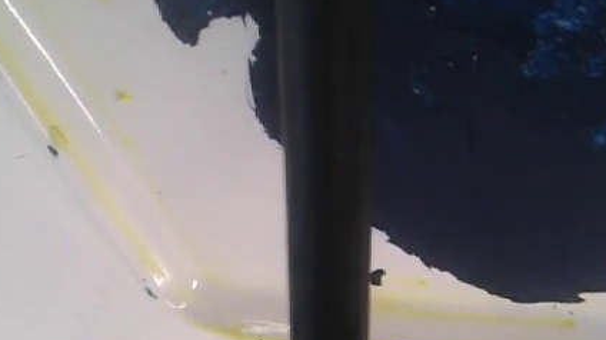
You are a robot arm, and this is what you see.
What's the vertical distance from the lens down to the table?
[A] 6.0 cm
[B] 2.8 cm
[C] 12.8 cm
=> [C] 12.8 cm
